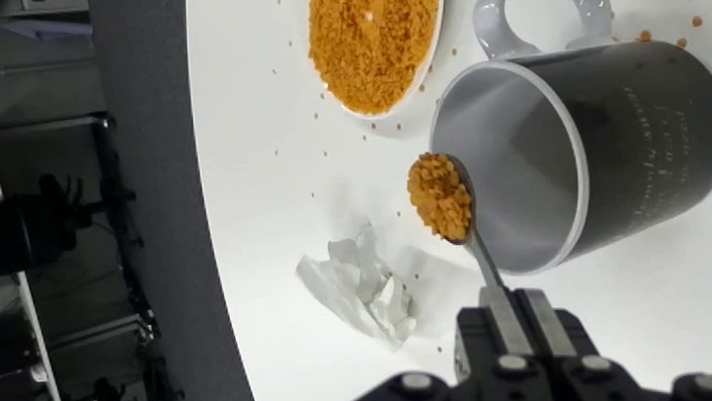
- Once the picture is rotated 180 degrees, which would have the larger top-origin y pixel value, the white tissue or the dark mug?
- the dark mug
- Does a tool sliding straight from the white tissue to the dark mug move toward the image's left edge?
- no
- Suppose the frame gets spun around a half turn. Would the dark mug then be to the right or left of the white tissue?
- left
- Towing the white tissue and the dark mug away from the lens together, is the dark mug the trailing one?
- yes
